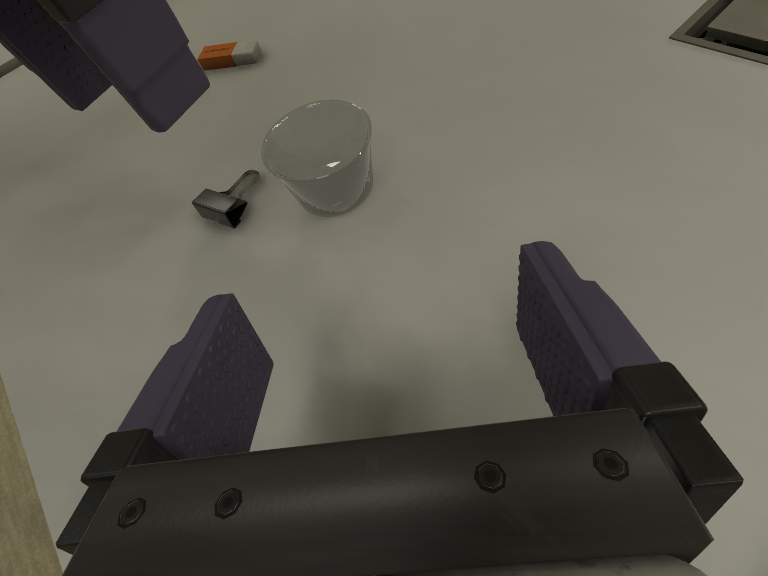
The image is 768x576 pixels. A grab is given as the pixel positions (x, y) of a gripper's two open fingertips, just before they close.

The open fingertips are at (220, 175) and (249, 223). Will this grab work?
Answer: No

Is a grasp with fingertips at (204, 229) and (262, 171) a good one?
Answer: Yes

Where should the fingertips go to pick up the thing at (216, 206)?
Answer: [[189, 193], [271, 216]]

